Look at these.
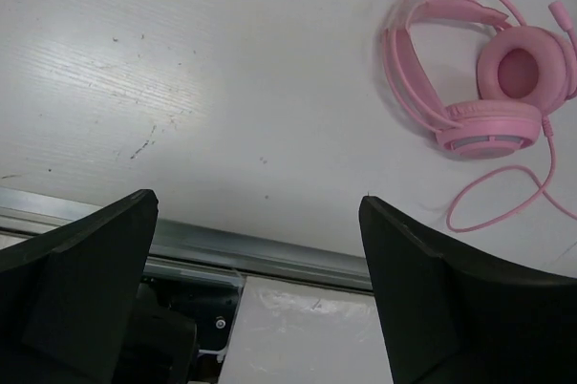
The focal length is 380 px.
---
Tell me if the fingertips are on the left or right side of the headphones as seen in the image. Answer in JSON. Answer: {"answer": "left"}
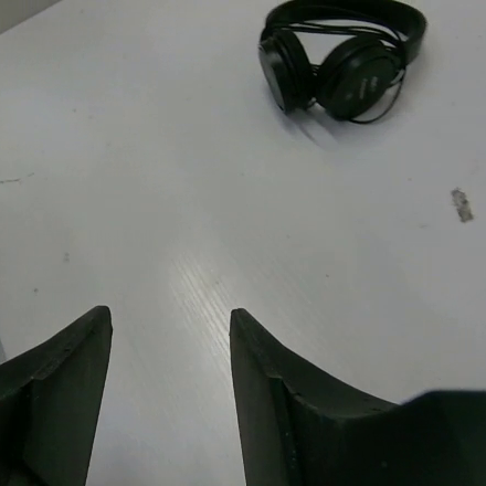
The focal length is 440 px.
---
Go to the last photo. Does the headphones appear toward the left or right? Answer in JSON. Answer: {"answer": "right"}
